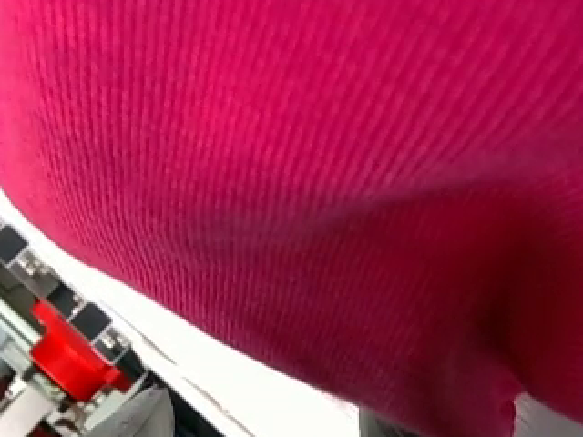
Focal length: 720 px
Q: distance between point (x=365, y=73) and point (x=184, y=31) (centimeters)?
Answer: about 1.4 cm
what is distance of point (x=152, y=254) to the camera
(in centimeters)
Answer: about 7.6 cm
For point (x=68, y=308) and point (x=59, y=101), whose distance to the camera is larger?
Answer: point (x=68, y=308)
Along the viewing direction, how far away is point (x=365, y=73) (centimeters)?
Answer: about 5.3 cm
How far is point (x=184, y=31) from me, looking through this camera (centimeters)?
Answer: about 5.6 cm
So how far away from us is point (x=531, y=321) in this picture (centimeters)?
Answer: about 7.1 cm
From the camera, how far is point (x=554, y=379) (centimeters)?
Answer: about 7.5 cm
